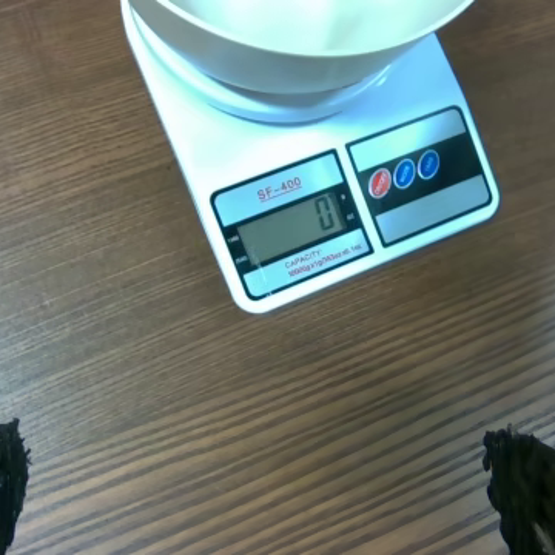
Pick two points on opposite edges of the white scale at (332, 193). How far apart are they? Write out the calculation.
Actual size ≈ 15.0 cm
Opposite edges: (179, 162), (445, 55)
Size in the image = sqrt((445 - 179)^2 + (162 - 55)^2) = 287 px
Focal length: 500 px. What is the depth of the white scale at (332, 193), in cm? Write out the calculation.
Distance = focal length * actual size / size in the image = 500 * 15.0 / 287 = 26.1 cm
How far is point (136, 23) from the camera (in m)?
0.234
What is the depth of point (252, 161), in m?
0.240
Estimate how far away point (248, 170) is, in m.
0.239
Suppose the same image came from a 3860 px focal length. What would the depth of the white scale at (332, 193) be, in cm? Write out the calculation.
Distance = focal length * actual size / size in the image = 3860 * 15.0 / 287 = 201.7 cm
